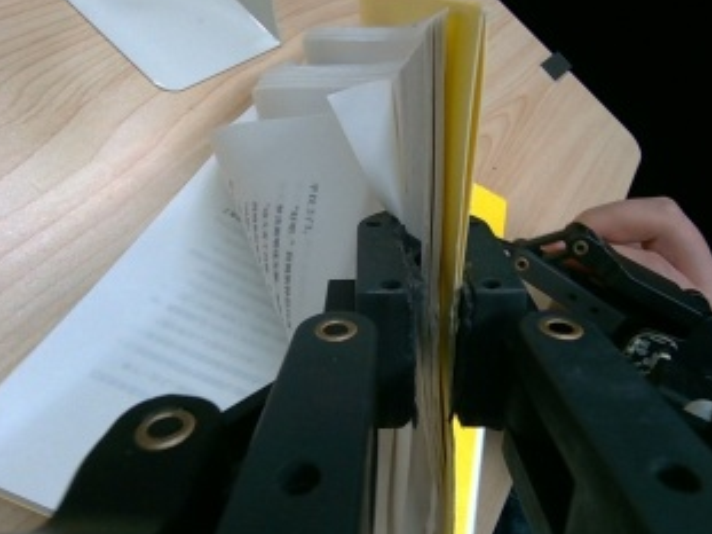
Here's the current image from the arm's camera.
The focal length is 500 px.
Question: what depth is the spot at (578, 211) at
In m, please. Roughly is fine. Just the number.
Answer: 0.38

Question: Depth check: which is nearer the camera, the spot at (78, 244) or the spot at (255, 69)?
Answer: spot at (78, 244)

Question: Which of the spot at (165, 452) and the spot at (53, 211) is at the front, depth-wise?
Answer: spot at (165, 452)

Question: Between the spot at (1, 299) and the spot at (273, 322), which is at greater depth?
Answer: spot at (273, 322)

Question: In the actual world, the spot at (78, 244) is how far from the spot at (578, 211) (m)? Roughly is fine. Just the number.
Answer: 0.34

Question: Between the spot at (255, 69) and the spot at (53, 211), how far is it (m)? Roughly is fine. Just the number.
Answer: 0.14

